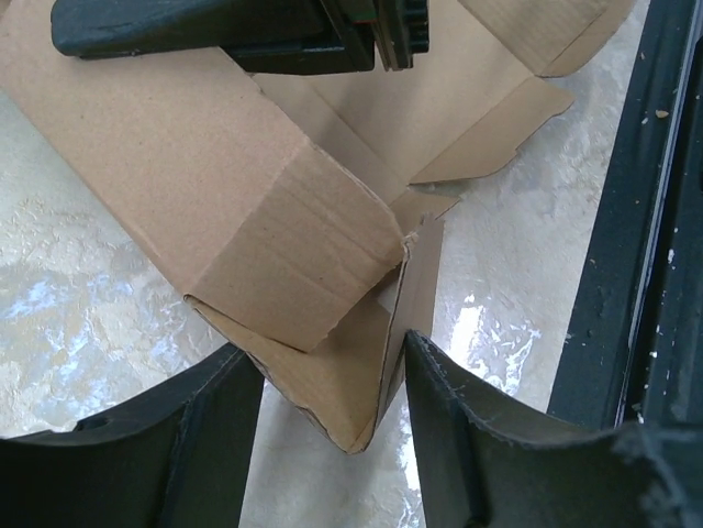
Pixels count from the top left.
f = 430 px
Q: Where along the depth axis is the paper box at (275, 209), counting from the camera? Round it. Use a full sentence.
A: From the lens, the paper box at (275, 209) is about 4 inches away.
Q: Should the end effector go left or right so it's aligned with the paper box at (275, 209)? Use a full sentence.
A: Horizontally, the paper box at (275, 209) is offset from the gripper to the left.
